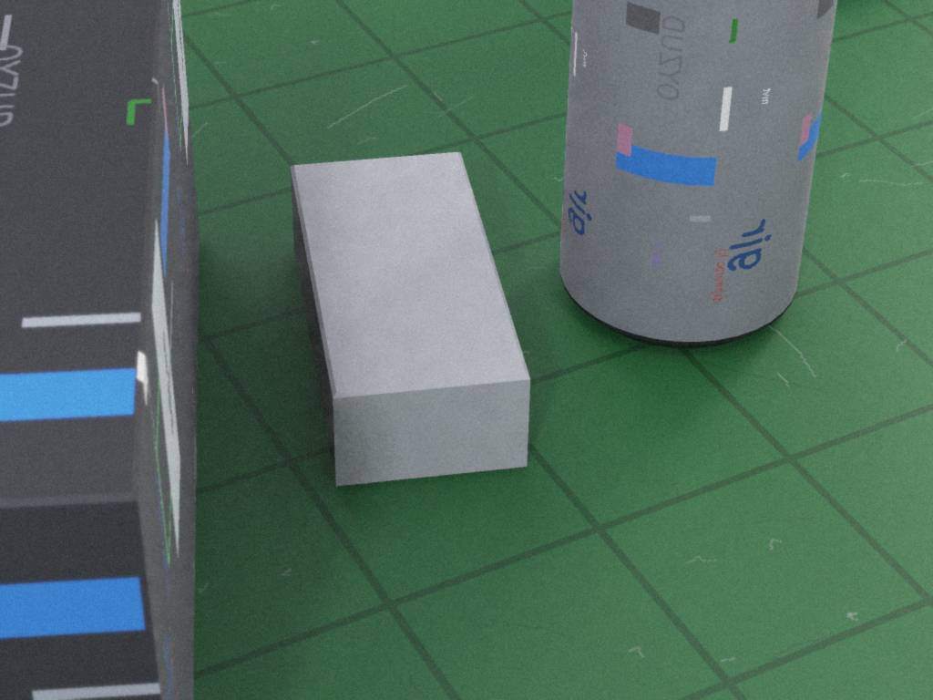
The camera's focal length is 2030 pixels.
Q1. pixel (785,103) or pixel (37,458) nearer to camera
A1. pixel (37,458)

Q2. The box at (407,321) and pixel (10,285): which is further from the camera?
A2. box at (407,321)

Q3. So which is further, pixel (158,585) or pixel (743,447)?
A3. pixel (743,447)

